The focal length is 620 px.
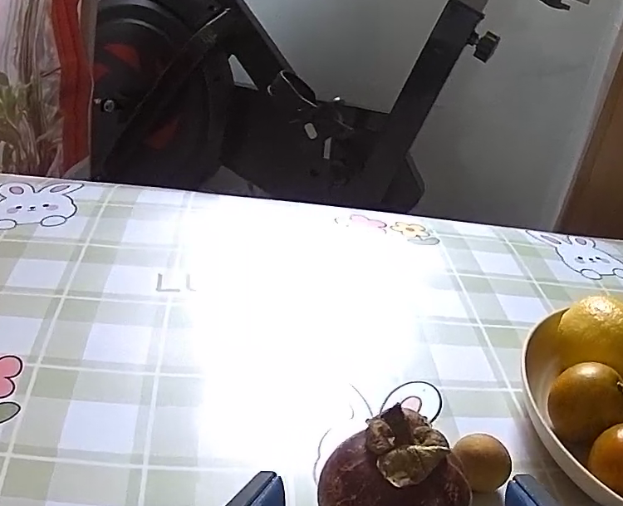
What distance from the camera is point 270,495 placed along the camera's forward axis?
0.414ft

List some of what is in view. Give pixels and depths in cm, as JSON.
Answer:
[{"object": "mangosteen", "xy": [394, 502], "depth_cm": 20.3}]

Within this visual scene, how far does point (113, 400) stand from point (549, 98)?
125.5cm

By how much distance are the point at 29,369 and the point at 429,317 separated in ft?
0.794

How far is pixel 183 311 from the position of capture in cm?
35.6

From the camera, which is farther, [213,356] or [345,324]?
[345,324]

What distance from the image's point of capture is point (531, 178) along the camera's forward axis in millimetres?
1387

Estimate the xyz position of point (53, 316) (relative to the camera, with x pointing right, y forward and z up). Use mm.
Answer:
(-149, 335, -32)

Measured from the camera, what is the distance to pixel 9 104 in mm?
846

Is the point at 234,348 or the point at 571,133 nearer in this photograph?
the point at 234,348

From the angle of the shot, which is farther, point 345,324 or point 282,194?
point 282,194

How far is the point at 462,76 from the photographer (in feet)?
4.349

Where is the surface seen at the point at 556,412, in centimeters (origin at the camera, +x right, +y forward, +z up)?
(12.3, 28.9, -7.9)

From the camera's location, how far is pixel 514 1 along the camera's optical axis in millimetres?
1207

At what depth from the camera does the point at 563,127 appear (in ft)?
4.282

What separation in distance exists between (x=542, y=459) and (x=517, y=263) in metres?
0.212

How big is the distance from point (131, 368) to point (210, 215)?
0.178m

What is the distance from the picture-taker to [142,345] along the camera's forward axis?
32.5cm
